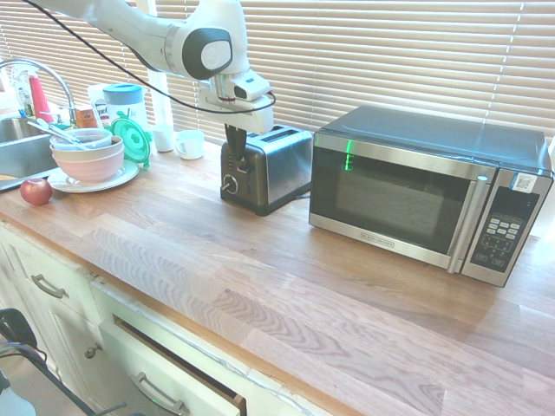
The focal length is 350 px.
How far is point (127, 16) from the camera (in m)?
0.579
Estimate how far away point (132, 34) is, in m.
0.600
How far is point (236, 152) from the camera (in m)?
0.831
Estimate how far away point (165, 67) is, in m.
0.627
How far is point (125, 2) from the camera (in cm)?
57.3
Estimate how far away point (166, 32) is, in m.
0.590
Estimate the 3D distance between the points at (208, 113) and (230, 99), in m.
0.105
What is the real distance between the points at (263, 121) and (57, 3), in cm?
37.9
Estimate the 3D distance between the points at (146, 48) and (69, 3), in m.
0.208
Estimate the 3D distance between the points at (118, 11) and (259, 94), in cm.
27.0
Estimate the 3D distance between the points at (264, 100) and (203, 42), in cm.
16.8
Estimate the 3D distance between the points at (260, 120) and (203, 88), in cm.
17.0
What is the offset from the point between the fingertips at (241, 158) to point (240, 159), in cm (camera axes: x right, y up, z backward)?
-0.1, -0.4, 1.4
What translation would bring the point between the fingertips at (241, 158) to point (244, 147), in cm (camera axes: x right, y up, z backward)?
1.1, 2.1, 2.4
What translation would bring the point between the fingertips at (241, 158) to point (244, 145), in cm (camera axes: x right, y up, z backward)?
1.0, 2.6, 3.3
